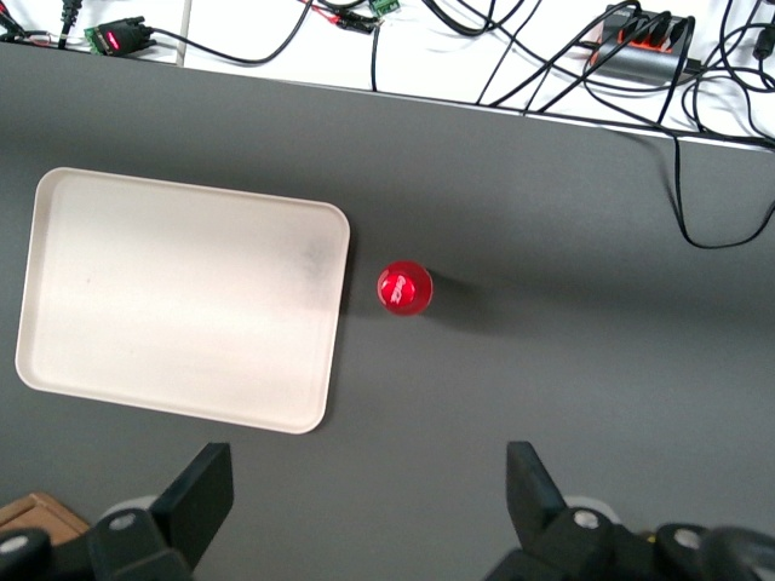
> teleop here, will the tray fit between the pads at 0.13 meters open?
no
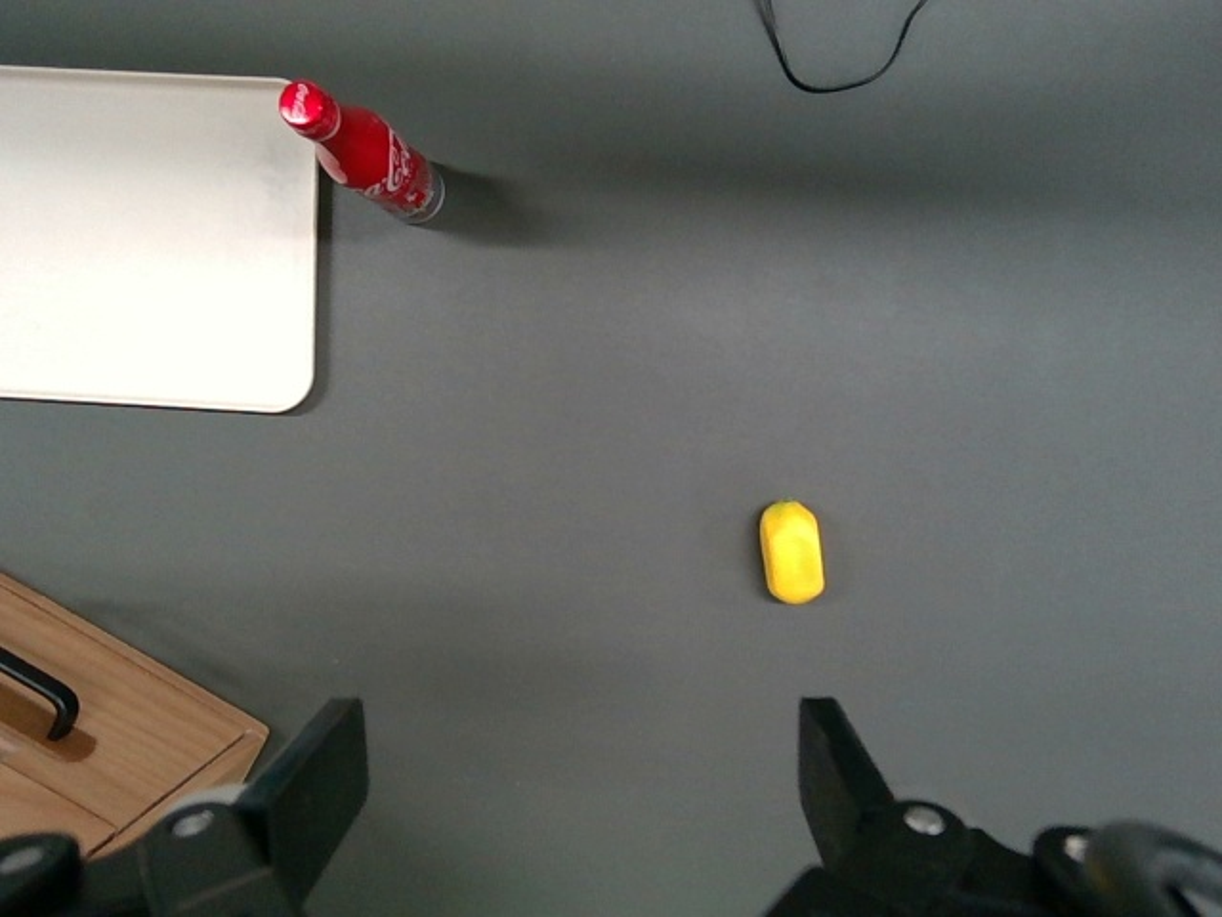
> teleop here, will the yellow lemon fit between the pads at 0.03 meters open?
no
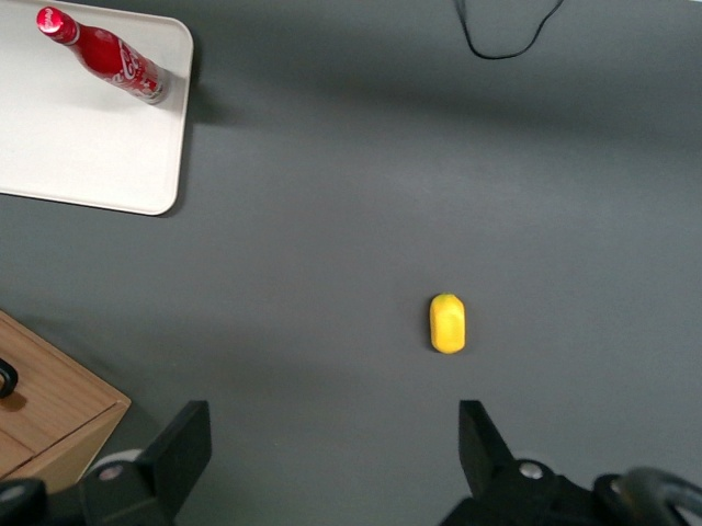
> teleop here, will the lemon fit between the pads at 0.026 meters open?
no
